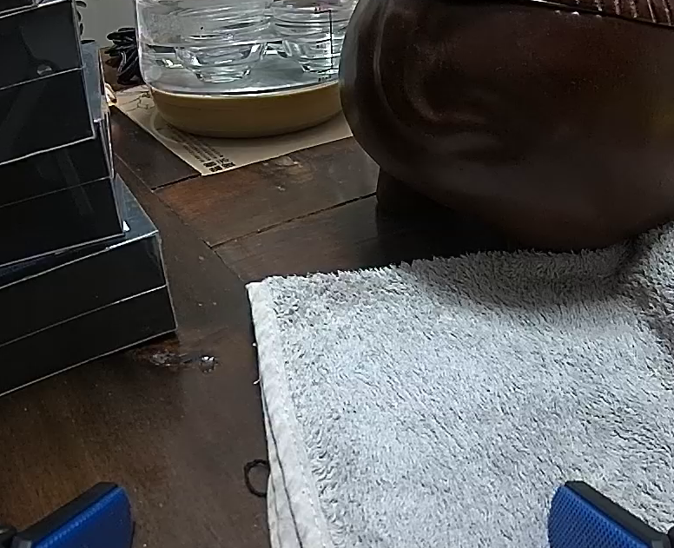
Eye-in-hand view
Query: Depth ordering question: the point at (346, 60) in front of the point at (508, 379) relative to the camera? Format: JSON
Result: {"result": false}
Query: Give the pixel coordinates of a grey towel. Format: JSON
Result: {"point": [636, 384]}
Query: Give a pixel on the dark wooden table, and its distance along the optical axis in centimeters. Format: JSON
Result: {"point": [28, 453], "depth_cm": 17}
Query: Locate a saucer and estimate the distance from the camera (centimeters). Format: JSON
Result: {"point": null, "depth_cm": null}
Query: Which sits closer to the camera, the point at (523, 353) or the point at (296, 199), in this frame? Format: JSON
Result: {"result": "point at (523, 353)"}
